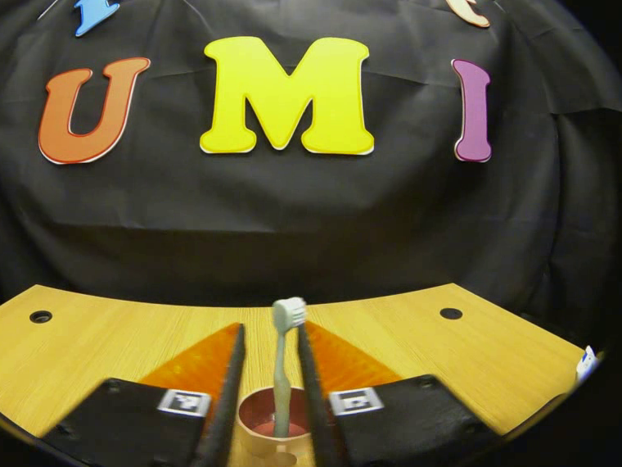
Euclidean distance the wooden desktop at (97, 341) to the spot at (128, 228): 10 inches
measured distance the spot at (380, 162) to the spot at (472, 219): 12 inches
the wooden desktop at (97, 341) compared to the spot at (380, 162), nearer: the wooden desktop at (97, 341)
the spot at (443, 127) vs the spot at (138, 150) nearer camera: the spot at (138, 150)
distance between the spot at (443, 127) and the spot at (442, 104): 3 inches
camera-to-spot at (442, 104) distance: 19 inches
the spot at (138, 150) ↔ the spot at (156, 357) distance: 17 inches
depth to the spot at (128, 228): 16 inches
